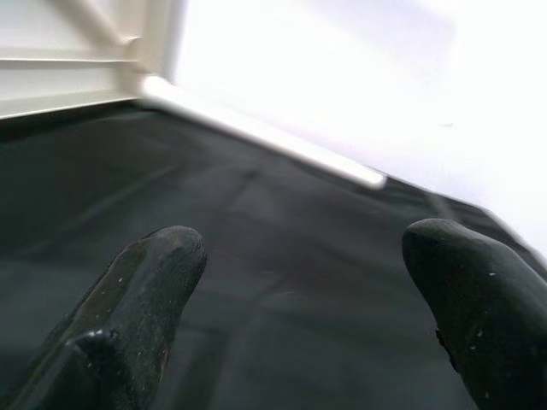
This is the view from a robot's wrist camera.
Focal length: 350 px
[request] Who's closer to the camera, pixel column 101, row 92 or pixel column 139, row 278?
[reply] Pixel column 139, row 278
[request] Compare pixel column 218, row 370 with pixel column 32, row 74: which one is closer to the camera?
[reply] Pixel column 218, row 370
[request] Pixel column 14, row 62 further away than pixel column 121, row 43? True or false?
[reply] False
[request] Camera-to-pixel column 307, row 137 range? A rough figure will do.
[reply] Approximately 0.58 m
